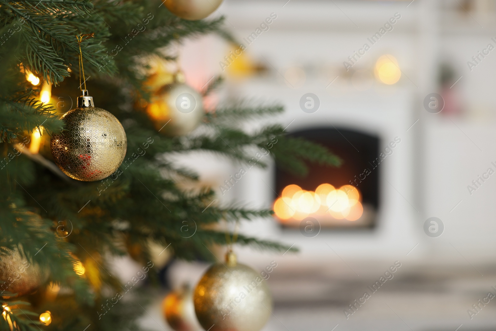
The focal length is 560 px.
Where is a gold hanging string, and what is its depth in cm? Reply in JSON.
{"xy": [81, 57], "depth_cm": 43.9}
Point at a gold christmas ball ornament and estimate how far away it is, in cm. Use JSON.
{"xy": [89, 142], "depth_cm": 43.8}
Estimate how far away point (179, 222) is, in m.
0.49
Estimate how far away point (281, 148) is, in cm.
50.2
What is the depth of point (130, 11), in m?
0.46
